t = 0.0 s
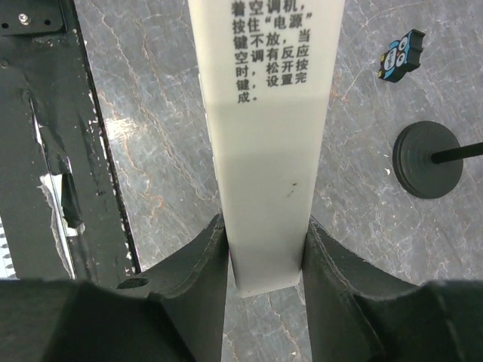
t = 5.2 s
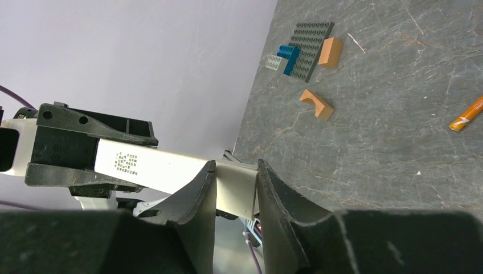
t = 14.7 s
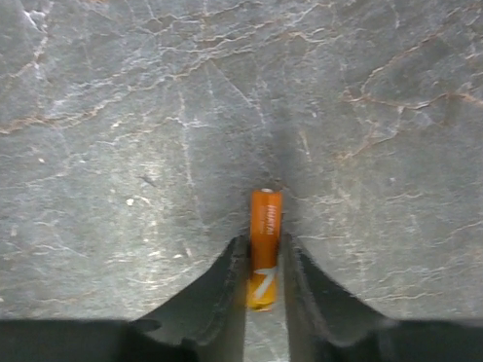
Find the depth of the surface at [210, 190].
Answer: Approx. 0.151 metres.
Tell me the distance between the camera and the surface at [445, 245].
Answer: Approx. 0.150 metres.
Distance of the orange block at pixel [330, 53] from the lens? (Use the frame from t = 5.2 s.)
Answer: Approx. 0.455 metres.
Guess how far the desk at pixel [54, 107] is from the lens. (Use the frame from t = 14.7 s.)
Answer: Approx. 0.150 metres.
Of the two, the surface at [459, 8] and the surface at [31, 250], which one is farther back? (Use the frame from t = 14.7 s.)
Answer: The surface at [31, 250].
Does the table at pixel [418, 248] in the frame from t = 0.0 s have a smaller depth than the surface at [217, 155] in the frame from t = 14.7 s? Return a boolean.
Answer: False
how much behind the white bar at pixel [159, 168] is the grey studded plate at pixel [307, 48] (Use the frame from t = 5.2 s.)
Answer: Approx. 0.365 metres.
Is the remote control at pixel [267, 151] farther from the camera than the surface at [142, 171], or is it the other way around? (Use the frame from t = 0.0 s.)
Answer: The surface at [142, 171].
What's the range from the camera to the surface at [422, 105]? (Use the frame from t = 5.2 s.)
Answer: Approx. 0.312 metres.
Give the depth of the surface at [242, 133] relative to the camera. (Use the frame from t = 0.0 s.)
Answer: Approx. 0.075 metres.
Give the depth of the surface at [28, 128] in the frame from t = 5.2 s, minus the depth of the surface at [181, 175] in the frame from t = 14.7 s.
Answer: 0.083 metres.
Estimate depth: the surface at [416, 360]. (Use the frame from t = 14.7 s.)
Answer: Approx. 0.031 metres.
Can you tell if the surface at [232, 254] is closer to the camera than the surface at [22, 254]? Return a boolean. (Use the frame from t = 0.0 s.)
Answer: True
